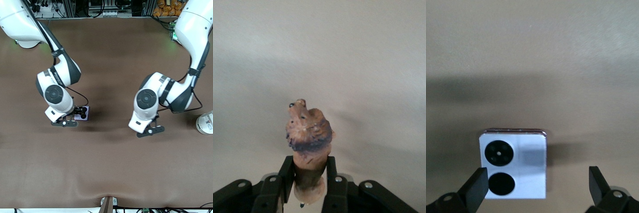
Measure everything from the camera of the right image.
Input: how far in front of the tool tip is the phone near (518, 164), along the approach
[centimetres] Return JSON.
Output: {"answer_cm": 2.2}
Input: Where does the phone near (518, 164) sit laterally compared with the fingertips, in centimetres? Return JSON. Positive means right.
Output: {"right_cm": -2.3}
